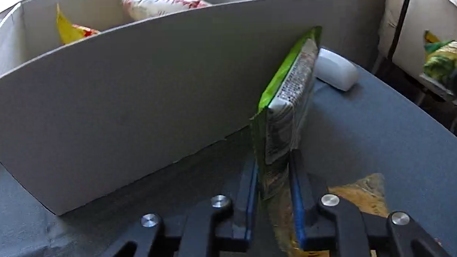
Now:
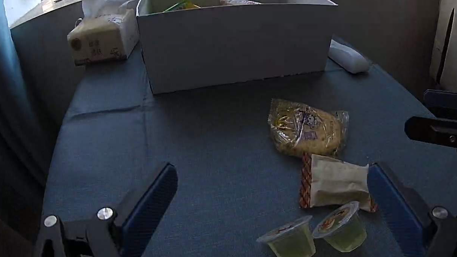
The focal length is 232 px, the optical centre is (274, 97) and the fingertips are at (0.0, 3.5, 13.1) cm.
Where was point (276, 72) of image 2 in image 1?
[243, 122]
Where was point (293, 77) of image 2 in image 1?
[270, 123]
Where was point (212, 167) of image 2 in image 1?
out of view
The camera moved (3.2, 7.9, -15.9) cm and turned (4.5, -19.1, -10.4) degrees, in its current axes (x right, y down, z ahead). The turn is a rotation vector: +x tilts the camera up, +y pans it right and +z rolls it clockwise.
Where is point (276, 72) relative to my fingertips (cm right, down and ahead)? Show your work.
Match in image 1: (243, 122)
Lens distortion: small
Corrected for the turn = (243, 122) rotated by (-4.5, 19.1, 10.4) degrees = (315, 142)
Disparity in y = 142 − 72 = 70 px
Pixels from centre = 142 − 97 = 45 px
Depth = (focal length × move down − pixels from centre × move ahead) ÷ disparity = (232 × 7.9 − 45 × (-15.9)) ÷ 70 = (1832.8 − (-715.5)) ÷ 70 = 2548.3 ÷ 70 = 36.4 cm
Right of the camera = (x − centre x) × depth ÷ focal length = (276 − 274) × 36.4 ÷ 232 = 0.3 cm
Down from the camera = (y − centre y) × depth ÷ focal length = (72 − 97) × 36.4 ÷ 232 = -3.9 cm
Offset = (right, down, depth) − fingertips = (0.3, -3.9, 36.4) − (0.0, 3.5, 13.1) = (0.3, -7.4, 23.3) cm
Would the fingertips close on that exact spot? no
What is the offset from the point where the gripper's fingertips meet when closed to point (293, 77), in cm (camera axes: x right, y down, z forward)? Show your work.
Match in image 1: (270, 123)
Lens distortion: small
Corrected for the turn = (270, 123) rotated by (-4.5, 19.1, 10.4) degrees = (343, 150)
Disparity in y = 150 − 77 = 73 px
Pixels from centre = 150 − 97 = 53 px
Depth = (focal length × move down − pixels from centre × move ahead) ÷ disparity = (232 × 7.9 − 53 × (-15.9)) ÷ 73 = (1832.8 − (-842.7)) ÷ 73 = 2675.5 ÷ 73 = 36.7 cm
Right of the camera = (x − centre x) × depth ÷ focal length = (293 − 274) × 36.7 ÷ 232 = 3.0 cm
Down from the camera = (y − centre y) × depth ÷ focal length = (77 − 97) × 36.7 ÷ 232 = -3.2 cm
Offset = (right, down, depth) − fingertips = (3.0, -3.2, 36.7) − (0.0, 3.5, 13.1) = (3.0, -6.7, 23.6) cm
Would the fingertips close on that exact spot? no
